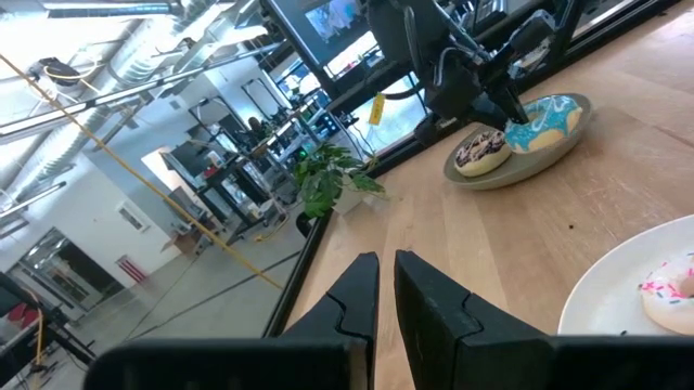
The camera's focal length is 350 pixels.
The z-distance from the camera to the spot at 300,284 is 54.4 cm.
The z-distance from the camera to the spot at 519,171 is 38.6 cm.
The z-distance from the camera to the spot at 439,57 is 34.4 cm.
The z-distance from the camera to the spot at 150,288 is 406.9 cm.
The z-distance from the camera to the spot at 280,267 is 271.6 cm.
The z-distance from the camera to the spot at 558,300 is 25.6 cm.
